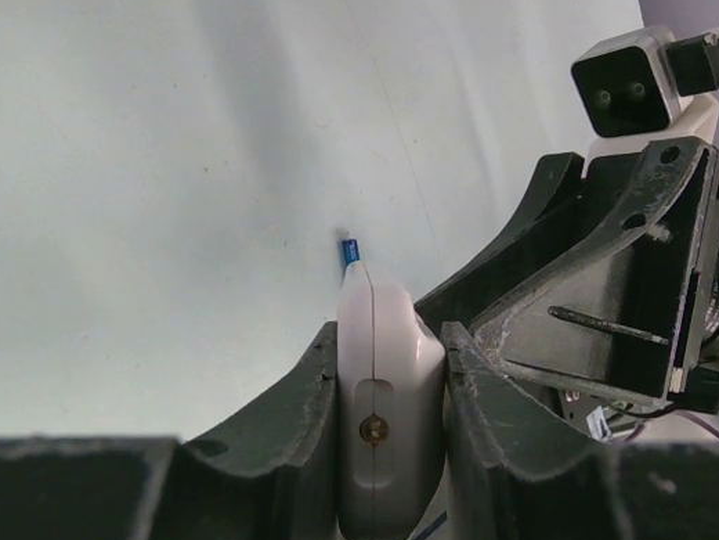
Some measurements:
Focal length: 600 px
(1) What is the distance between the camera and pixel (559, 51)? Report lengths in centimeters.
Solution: Around 57.5 cm
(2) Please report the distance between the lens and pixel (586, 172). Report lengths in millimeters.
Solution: Around 263 mm
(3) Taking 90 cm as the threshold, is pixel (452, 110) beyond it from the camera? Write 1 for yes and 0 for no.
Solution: 0
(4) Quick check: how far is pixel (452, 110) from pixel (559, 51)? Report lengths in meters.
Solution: Around 0.177 m
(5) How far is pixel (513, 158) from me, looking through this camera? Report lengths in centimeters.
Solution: Around 52.6 cm
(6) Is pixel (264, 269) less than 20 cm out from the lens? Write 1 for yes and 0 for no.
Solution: 0
